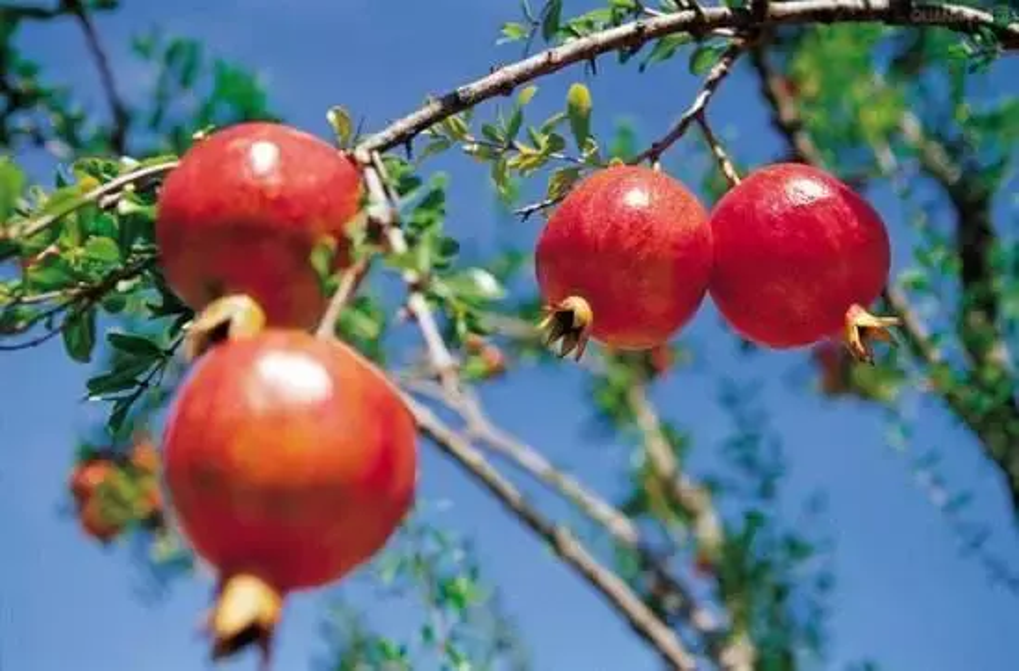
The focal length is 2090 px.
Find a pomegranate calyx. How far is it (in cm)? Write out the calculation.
Position in the image: (223, 323)
Edge pixels: (184, 345), (258, 304)
Size in the image = sqrt((258 - 184)^2 + (345 - 304)^2) = 85 px
True size ≈ 3.0 cm
Depth = focal length * true size / size in the image = 2090 * 3.0 / 85 = 73.8 cm
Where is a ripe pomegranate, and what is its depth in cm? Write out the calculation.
Position in the image: (286, 469)
Edge pixels: (241, 647), (315, 340)
Size in the image = sqrt((315 - 241)^2 + (647 - 340)^2) = 316 px
True size ≈ 10.4 cm
Depth = focal length * true size / size in the image = 2090 * 10.4 / 316 = 68.8 cm
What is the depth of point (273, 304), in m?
0.760
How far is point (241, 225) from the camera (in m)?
0.755
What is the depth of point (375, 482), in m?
0.690
